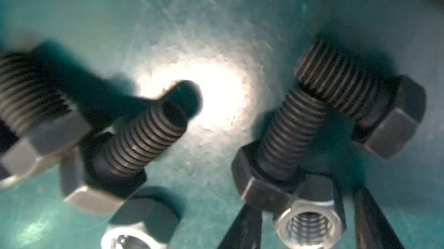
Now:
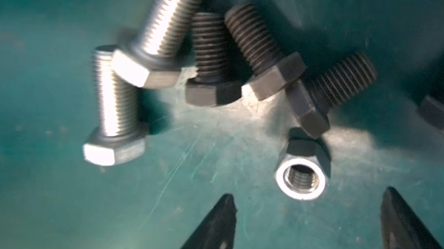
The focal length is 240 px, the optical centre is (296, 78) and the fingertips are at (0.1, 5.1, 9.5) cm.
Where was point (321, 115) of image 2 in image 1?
[99, 190]
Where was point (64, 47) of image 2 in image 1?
out of view
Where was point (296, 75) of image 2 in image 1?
[67, 142]
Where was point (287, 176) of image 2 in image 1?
[119, 246]
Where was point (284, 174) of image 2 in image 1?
[113, 245]
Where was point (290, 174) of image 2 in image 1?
[122, 243]
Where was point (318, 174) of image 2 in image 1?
[148, 243]
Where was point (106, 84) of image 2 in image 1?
out of view
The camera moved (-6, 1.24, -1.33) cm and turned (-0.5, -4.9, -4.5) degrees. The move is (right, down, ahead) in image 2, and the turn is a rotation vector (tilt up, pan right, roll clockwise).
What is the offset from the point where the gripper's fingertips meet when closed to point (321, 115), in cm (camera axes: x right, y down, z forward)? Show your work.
Same point in image 1: (99, 190)
Lens distortion: small
With the camera's turn undone = (99, 190) rotated by (0.5, 4.9, 4.5) degrees = (124, 167)
Parallax in x = 124 − 321 = -197 px
Pixels from centre = 124 − 296 = -172 px
Depth = (focal length × move right − pixels from centre × move ahead) / parallax = (240 × (-6) − (-172) × (-1.33)) / (-197) = (-1440 − 228.76) / (-197) = -1668.76 / (-197) = 8.5 cm
Right of the camera = (x − centre x) × depth / focal length = (321 − 296) × 8.5 / 240 = 0.9 cm
Down from the camera = (y − centre y) × depth / focal length = (115 − 78) × 8.5 / 240 = 1.3 cm
Offset = (right, down, depth) − fingertips = (0.9, 1.3, 8.5) − (0.1, 5.1, 9.5) = (0.8, -3.8, -1.0) cm
Would closing now pinch that exact spot? no
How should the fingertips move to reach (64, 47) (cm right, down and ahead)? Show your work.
Same point in image 1: out of view, so can't triangulate
Depth by eye ≈ 11.8 cm
Right of the camera = (x − centre x) × depth / focal length = (64 − 296) × 11.8 / 240 = -11.4 cm
Down from the camera = (y − centre y) × depth / focal length = (47 − 78) × 11.8 / 240 = -1.5 cm
Offset = (right, down, depth) − fingertips = (-11.4, -1.5, 11.8) − (0.1, 5.1, 9.5) = (-11.5, -6.6, 2.3) cm
Would closing now pinch that exact spot? no
